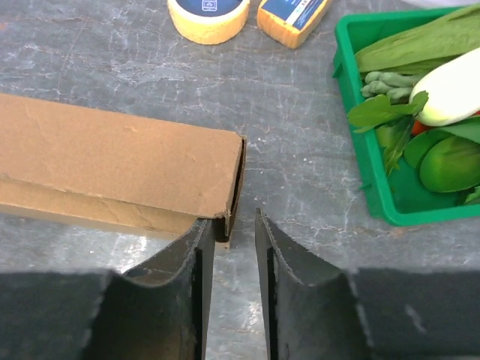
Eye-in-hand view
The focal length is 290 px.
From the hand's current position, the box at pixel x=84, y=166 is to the left.
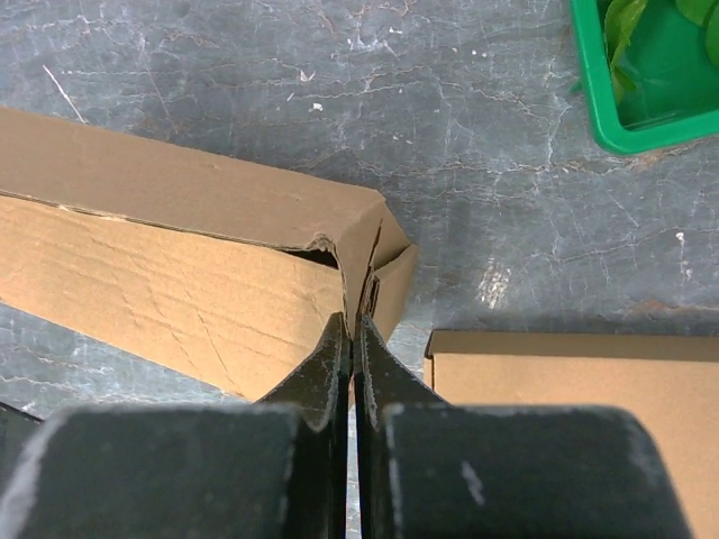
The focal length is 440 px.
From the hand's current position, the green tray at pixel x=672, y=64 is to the right.
